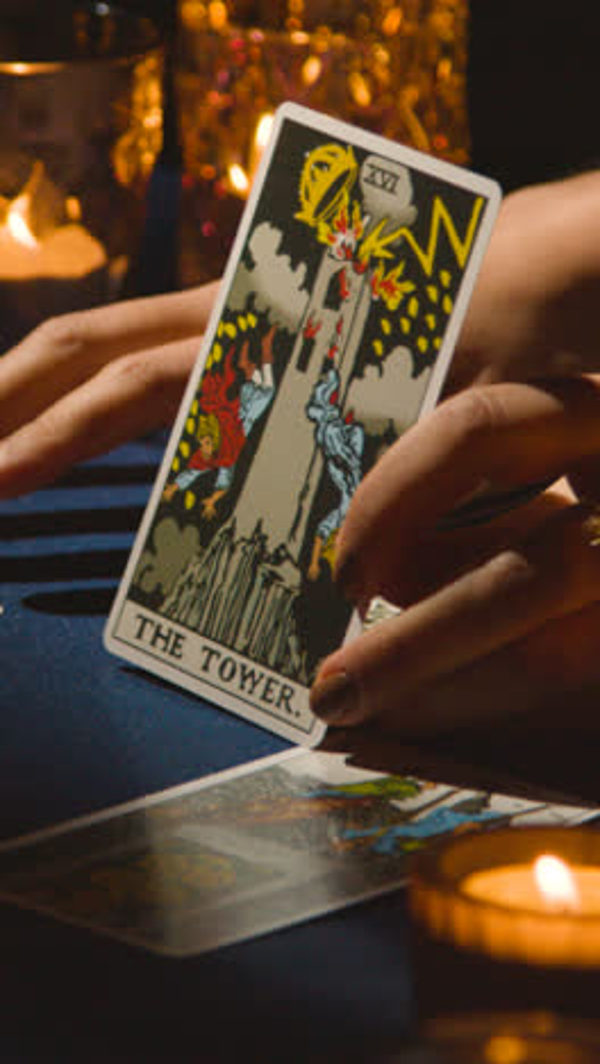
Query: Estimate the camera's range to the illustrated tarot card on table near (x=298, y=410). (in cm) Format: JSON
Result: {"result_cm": 49.1}
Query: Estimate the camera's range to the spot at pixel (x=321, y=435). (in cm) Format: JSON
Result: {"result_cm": 48.5}
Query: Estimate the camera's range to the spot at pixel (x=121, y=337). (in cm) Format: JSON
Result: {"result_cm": 57.4}
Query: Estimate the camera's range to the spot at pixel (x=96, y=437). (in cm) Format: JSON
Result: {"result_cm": 55.2}
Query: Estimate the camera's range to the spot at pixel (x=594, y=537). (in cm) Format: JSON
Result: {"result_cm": 45.7}
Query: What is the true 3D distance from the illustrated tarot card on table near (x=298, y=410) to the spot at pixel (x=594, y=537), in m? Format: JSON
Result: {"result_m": 0.071}
